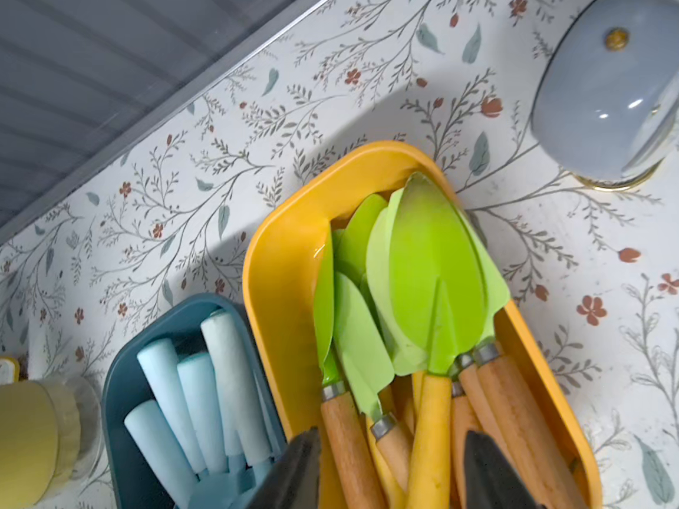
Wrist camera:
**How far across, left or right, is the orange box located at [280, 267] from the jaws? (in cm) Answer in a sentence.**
I need to move sideways to line up with the orange box located at [280, 267], and the move is 9.0 cm left.

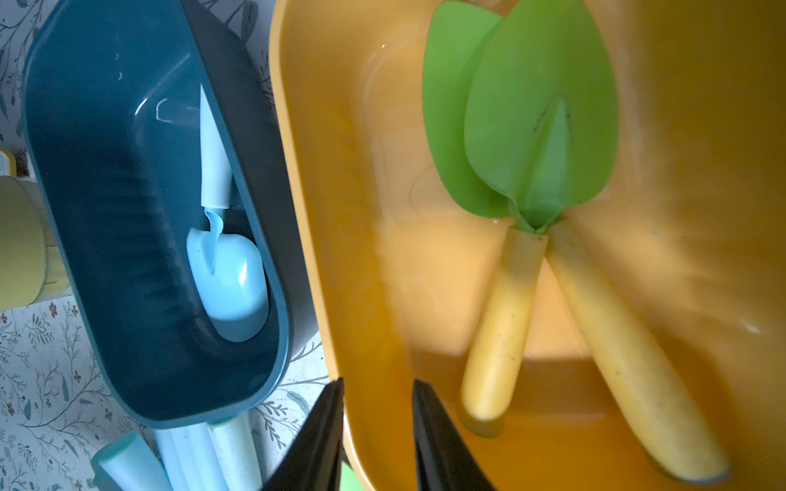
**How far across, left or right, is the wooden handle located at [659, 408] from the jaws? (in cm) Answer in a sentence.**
I need to move sideways to line up with the wooden handle located at [659, 408], and the move is 10.6 cm right.

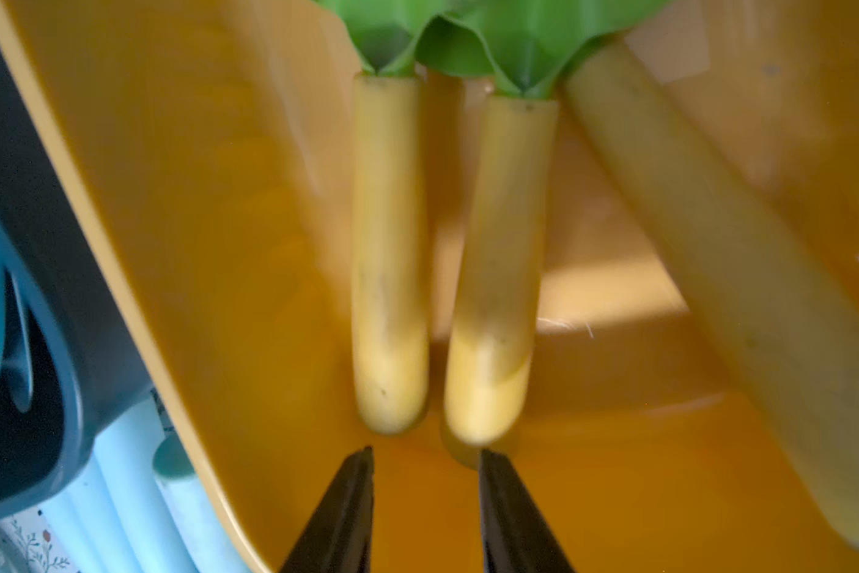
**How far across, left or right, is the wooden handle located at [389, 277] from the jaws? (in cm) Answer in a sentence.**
I need to move sideways to line up with the wooden handle located at [389, 277], and the move is 1.2 cm left.

